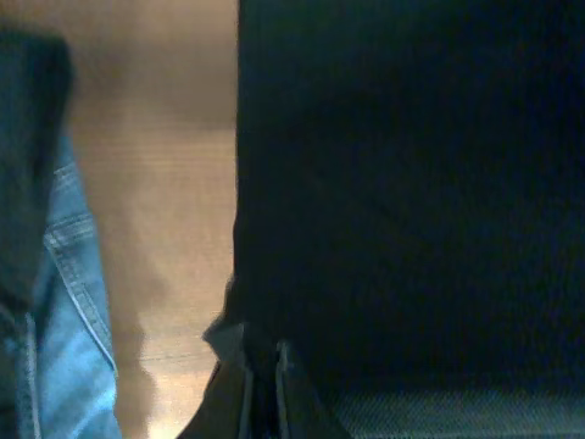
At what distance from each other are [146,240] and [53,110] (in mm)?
124

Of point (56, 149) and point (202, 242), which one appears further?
point (202, 242)

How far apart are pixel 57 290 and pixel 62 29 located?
204 millimetres

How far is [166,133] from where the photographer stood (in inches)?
12.47

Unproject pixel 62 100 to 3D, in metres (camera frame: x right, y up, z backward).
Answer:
(-0.149, 0.077, -0.247)

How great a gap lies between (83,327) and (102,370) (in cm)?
3.9

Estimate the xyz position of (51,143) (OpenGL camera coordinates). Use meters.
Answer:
(-0.158, 0.050, -0.249)

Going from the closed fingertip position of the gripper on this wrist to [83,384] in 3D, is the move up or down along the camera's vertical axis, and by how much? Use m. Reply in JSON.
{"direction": "down", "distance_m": 0.095}

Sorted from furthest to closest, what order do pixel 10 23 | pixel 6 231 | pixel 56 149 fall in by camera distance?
pixel 10 23, pixel 56 149, pixel 6 231

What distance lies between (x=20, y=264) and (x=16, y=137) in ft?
0.264

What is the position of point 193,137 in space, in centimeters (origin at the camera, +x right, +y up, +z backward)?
(-8.1, 6.7, -31.9)

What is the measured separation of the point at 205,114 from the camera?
318 mm

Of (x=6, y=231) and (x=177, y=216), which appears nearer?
(x=6, y=231)

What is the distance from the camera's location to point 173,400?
0.343 metres

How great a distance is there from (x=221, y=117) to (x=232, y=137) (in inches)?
0.71

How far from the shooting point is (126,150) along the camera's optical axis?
0.315m

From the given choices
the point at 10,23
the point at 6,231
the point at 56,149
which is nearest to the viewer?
the point at 6,231

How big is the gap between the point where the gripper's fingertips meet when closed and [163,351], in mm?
276

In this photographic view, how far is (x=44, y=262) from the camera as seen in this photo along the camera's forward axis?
289 millimetres

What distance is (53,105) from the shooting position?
240 mm

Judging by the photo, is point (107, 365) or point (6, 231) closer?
point (6, 231)

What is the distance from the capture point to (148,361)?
1.104 feet

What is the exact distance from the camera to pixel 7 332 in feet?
0.791

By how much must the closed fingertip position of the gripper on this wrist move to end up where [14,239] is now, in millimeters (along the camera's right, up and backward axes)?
(-168, 21, -142)

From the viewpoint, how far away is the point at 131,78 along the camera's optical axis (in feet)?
1.012
